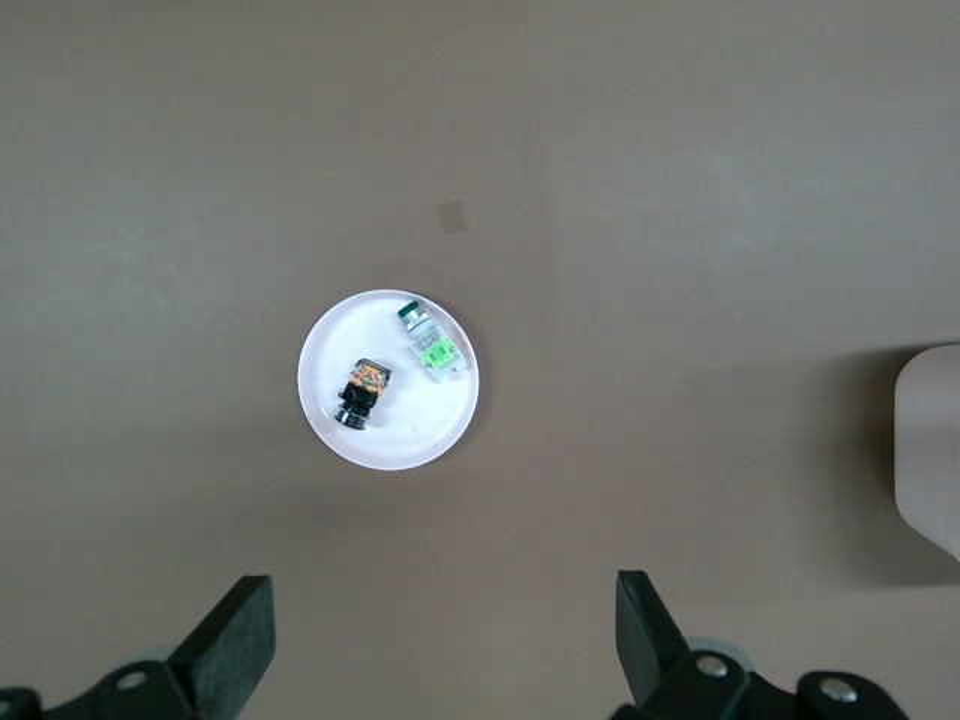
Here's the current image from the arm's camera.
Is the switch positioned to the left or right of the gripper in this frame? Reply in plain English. It's left for the switch.
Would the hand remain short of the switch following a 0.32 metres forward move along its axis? yes
